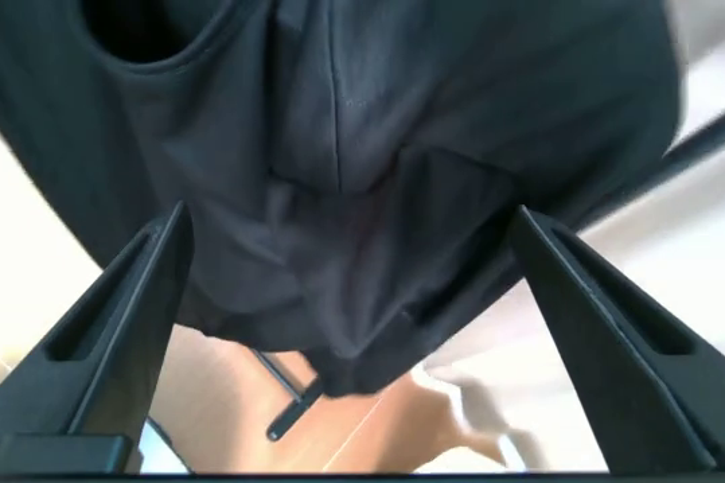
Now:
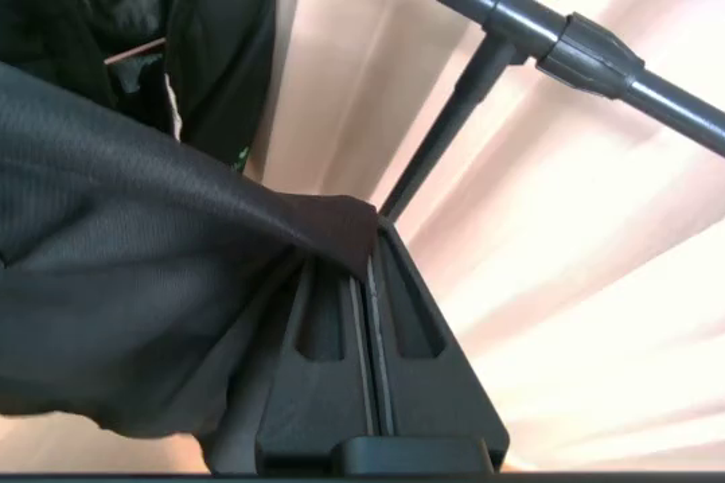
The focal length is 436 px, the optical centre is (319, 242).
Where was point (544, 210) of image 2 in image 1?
[724, 253]
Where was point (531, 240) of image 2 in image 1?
[693, 282]
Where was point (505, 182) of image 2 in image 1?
[685, 211]
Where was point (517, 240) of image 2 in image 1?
[673, 278]
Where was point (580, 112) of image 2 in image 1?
out of view
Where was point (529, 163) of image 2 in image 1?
out of view
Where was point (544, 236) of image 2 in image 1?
[711, 281]
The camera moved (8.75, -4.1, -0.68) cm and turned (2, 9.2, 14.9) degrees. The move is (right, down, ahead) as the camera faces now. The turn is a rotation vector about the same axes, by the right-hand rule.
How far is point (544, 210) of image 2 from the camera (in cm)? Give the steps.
Match in image 1: (724, 253)
Lens distortion: too large to triangulate
Depth by eye: about 63.7 cm
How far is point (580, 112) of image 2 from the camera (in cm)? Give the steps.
Match in image 1: out of view, so can't triangulate
Depth by eye: about 51.3 cm
